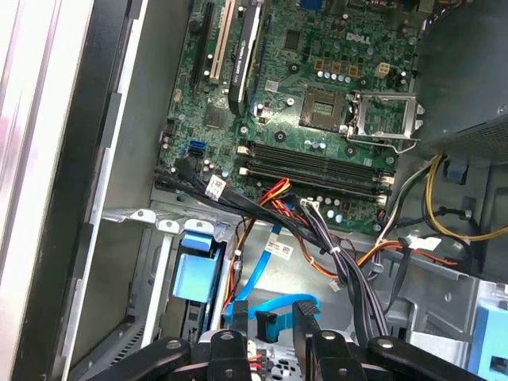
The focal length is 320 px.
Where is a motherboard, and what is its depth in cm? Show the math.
Pixel: (317, 94)
Opposite edges: (179, 68), (417, 124)
Size in pixels = √((417 − 179)² + (124 − 68)²) = 244 px
Real size ≈ 24.7 cm
Depth = focal length × real size / size in pixels = 320 × 24.7 / 244 = 32.4 cm
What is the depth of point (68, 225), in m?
0.171
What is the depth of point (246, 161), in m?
0.320
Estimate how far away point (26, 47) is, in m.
0.350
